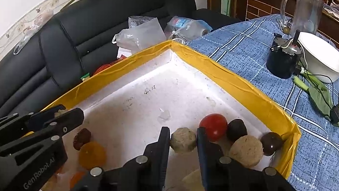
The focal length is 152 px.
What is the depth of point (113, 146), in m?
0.157
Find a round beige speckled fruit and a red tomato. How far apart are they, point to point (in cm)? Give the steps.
Round beige speckled fruit: pixel (183, 140), depth ≈ 10.8 cm
Red tomato: pixel (213, 126), depth ≈ 14.7 cm
Gap in the image plane ≈ 3.1 cm
Depth gap = 14.7 − 10.8 = 3.9 cm
Distance = √(gap in the image plane² + depth gap²) = √(3.1² + 3.9²) = 5.0 cm
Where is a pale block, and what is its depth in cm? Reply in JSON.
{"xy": [195, 184], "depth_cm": 11.1}
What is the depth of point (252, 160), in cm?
11.8
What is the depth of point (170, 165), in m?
0.144
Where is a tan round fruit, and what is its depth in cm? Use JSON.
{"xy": [246, 150], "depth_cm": 12.4}
